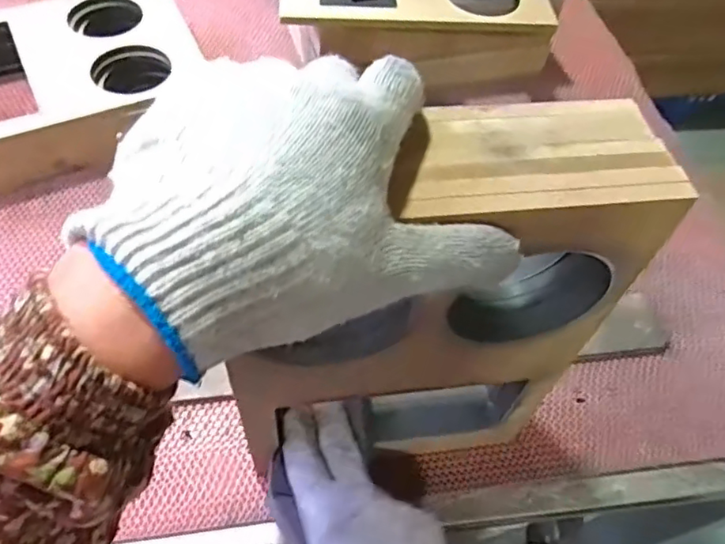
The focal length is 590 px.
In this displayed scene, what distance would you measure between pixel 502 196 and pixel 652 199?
5.9 cm

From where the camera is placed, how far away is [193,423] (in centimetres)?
45.5

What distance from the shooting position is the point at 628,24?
71.76 inches

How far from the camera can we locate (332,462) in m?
0.381

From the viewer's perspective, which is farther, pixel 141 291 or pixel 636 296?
pixel 636 296

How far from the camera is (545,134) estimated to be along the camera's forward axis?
25.1cm

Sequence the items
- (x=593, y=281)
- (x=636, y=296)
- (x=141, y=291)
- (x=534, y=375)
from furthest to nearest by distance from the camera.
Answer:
(x=636, y=296) → (x=534, y=375) → (x=593, y=281) → (x=141, y=291)

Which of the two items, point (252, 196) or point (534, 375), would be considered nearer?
point (252, 196)

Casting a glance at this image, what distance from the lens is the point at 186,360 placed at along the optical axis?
163 millimetres

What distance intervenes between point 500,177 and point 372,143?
60mm

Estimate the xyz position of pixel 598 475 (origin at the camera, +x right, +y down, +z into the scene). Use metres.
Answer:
(0.182, 0.157, 0.456)

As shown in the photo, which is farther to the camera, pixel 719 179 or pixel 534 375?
pixel 719 179

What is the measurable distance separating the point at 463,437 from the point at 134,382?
1.036 ft

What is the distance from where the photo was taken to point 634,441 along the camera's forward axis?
0.471 meters

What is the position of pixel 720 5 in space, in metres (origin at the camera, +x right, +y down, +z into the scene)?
(0.954, -0.709, 1.571)

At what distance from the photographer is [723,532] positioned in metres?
1.005

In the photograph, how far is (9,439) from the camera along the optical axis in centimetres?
14.3

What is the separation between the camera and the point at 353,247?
0.632 feet

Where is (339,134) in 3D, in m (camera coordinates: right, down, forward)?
(-0.008, -0.046, 0.196)

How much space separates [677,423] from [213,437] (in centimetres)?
36.9

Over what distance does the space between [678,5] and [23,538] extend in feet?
6.547

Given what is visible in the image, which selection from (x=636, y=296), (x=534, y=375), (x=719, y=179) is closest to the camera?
(x=534, y=375)

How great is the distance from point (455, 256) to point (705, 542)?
1.083 metres
